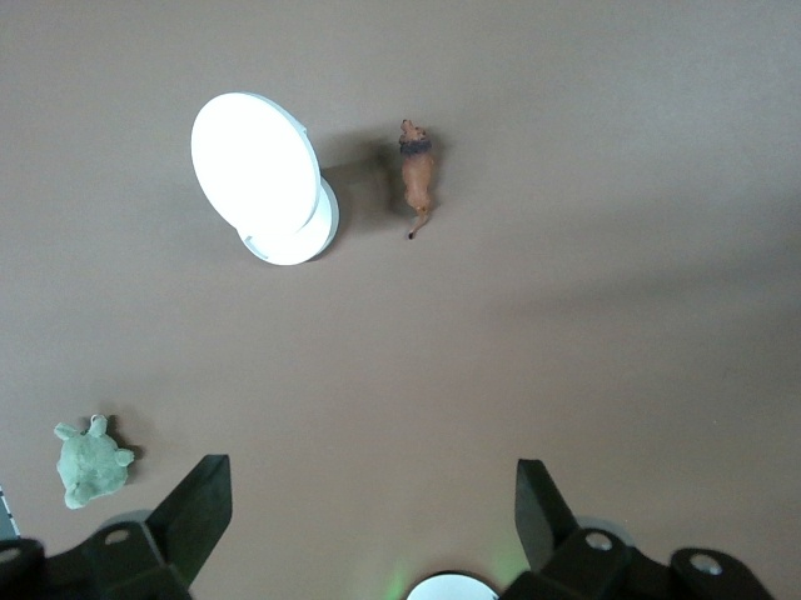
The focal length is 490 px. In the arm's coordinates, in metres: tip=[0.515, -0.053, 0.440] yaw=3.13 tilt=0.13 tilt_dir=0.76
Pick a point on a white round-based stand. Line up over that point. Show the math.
White round-based stand: pixel (254, 161)
Going straight down, the gripper lands at: (429, 291)
Gap right in the image ≈ -0.125 m
Gap up in the image ≈ 0.136 m
Image right, in the arm's axes = (cos(yaw), sin(yaw)) = (cos(3.13), sin(3.13)) = (-1.000, 0.012)
Image up, in the arm's axes = (-sin(yaw), cos(yaw)) = (-0.012, -1.000)
Move = gap right · image right + gap up · image up = -0.125 · (-1.000, 0.012) + 0.136 · (-0.012, -1.000) = (0.123, -0.138) m
New position = tip + move = (0.515, -0.053) + (0.123, -0.138) = (0.638, -0.191) m
Distance to move = √(0.123² + (-0.138)²) = 0.185 m
Lined up before moving (within 0.02 m)? 0.185 ≥ 0.02, so no
